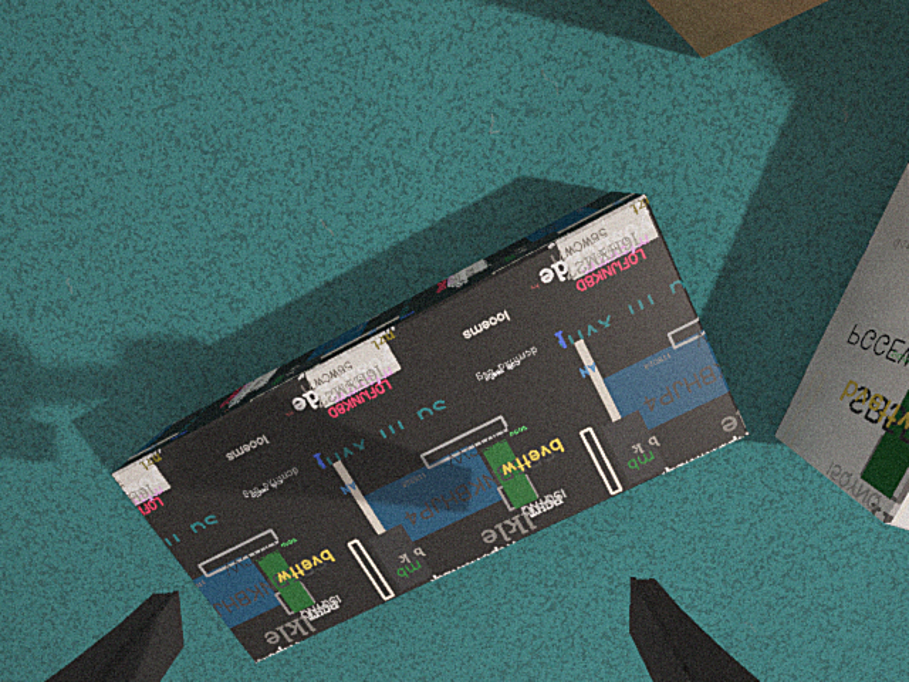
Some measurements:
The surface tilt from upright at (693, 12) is 0°.
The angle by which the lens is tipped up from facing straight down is 15°.
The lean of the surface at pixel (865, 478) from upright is 0°.
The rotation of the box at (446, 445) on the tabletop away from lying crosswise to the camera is 28°.
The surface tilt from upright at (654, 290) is 90°.
